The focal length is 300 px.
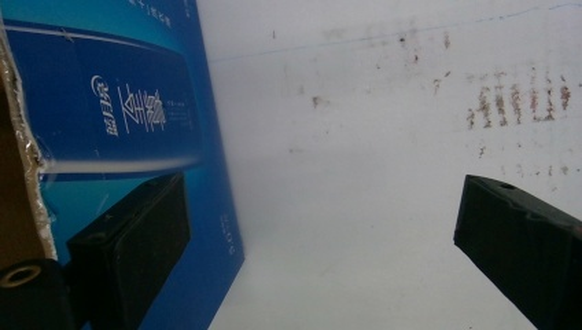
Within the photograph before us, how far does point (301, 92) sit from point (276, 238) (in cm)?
12.1

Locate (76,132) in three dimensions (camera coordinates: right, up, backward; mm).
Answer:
(-67, 10, -92)

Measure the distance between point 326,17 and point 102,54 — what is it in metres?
0.161

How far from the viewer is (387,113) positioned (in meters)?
0.227

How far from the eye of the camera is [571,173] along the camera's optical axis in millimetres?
224

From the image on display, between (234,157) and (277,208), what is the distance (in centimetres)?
5.5

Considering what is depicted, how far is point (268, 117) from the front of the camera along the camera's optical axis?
234mm

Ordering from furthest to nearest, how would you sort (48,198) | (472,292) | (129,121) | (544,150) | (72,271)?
(472,292) → (544,150) → (129,121) → (48,198) → (72,271)

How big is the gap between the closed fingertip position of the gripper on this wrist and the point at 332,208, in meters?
0.136

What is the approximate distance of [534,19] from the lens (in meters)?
0.208

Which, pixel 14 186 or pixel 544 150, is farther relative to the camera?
pixel 544 150

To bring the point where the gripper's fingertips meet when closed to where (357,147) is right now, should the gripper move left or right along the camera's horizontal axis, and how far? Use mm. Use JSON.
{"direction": "right", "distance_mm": 42}

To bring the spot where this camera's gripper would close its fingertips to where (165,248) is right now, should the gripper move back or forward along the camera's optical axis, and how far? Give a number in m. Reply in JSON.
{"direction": "back", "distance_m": 0.032}

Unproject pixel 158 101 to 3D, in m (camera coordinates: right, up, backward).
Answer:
(-0.065, 0.031, -0.146)

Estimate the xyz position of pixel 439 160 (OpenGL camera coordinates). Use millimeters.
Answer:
(116, 4, -230)

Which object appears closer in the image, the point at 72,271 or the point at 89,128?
the point at 72,271

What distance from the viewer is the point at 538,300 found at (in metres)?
0.065

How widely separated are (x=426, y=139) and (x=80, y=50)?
218mm

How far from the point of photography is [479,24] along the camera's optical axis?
211 mm

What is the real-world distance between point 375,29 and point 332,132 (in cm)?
8.1

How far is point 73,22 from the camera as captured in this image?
0.097m

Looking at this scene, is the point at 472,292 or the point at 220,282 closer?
the point at 220,282

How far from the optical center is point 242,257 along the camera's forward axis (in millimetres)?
247

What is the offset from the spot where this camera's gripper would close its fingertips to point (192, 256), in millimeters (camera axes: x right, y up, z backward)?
(-63, -43, -47)

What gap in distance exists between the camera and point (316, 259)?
25.1 centimetres

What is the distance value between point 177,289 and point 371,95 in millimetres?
181

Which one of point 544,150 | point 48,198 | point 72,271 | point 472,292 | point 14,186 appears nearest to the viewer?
point 72,271
